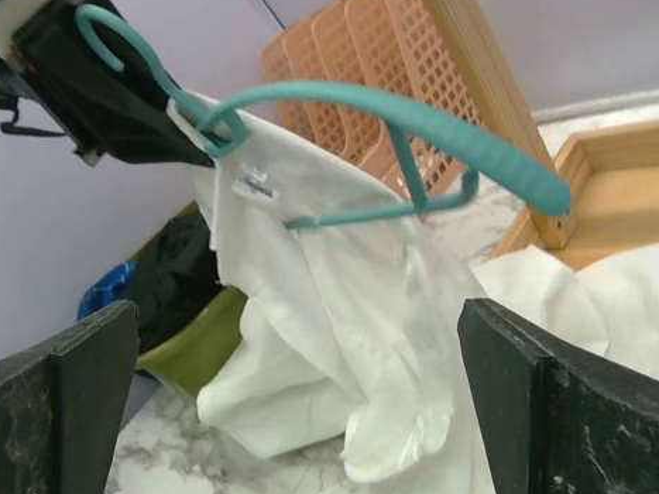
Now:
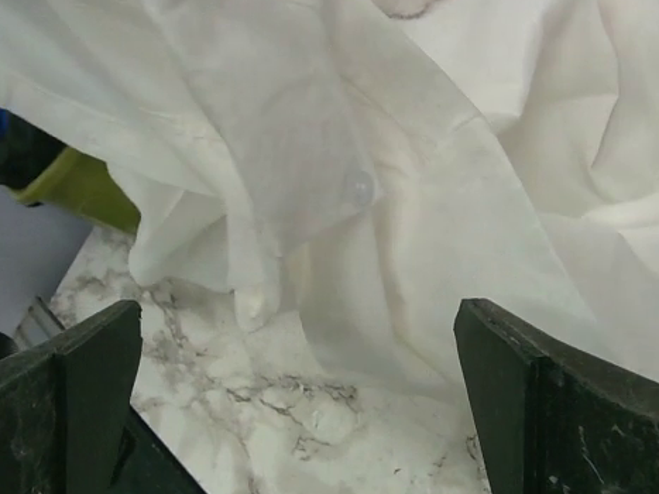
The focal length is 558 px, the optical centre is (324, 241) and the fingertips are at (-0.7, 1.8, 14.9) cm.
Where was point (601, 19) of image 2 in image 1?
[587, 294]
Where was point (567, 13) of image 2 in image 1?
[560, 292]
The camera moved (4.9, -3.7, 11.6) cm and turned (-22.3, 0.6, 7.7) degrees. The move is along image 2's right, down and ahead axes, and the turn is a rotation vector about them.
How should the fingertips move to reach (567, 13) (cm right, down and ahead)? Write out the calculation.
Match in image 1: (560, 292)
Lens distortion: too large to triangulate
Depth ≈ 26.9 cm
Right of the camera ≈ 11.9 cm
Down from the camera ≈ -11.1 cm
From the fingertips = (right, down, depth) - fingertips = (11.9, -11.1, 26.9) - (-0.7, 1.8, 14.9) = (12.6, -12.9, 12.0) cm
Would the fingertips close on that exact spot? no
